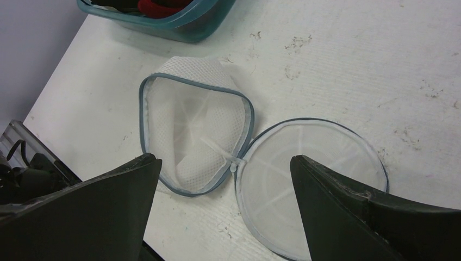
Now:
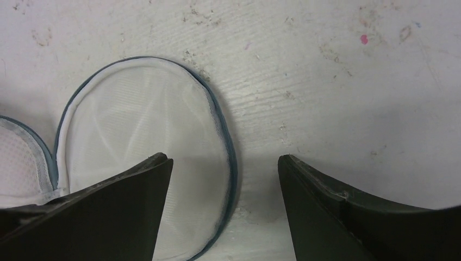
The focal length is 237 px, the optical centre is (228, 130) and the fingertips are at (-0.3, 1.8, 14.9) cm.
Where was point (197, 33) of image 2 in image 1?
[398, 145]
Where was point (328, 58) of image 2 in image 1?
out of view
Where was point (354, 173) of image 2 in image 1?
out of view
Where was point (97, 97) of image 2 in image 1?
[304, 131]
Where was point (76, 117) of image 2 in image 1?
[283, 130]
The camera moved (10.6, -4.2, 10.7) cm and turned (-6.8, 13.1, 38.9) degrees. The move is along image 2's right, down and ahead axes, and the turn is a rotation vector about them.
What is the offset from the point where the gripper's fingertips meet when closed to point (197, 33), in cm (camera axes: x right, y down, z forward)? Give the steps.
In image 1: (398, 145)
Lens distortion: small
Without the rotation = (398, 145) rotated by (6.8, -13.1, -38.9) degrees = (299, 35)
Parallax in x = 299 - 197 = 102 px
Pixels from centre = 299 - 228 = 71 px
Depth = (focal length * move right - pixels from centre * move ahead) / parallax = (237 * 10.6 - 71 * 10.7) / 102 = (2512.2 - 759.7) / 102 = 1752.5 / 102 = 17.2 cm
Right of the camera = (x - centre x) * depth / focal length = (197 - 228) * 17.2 / 237 = -2.2 cm
Down from the camera = (y - centre y) * depth / focal length = (33 - 130) * 17.2 / 237 = -7.0 cm
Offset = (right, down, depth) - fingertips = (-2.2, -7.0, 17.2) - (-0.3, 1.8, 14.9) = (-1.9, -8.8, 2.3) cm
Between the fingers? no
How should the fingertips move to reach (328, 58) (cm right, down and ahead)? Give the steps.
In image 1: out of view, so can't triangulate
Depth by eye ≈ 14.1 cm
Right of the camera = (x - centre x) * depth / focal length = (328 - 228) * 14.1 / 237 = 5.9 cm
Down from the camera = (y - centre y) * depth / focal length = (58 - 130) * 14.1 / 237 = -4.3 cm
Offset = (right, down, depth) - fingertips = (5.9, -4.3, 14.1) - (-0.3, 1.8, 14.9) = (6.2, -6.1, -0.8) cm
Between the fingers? no
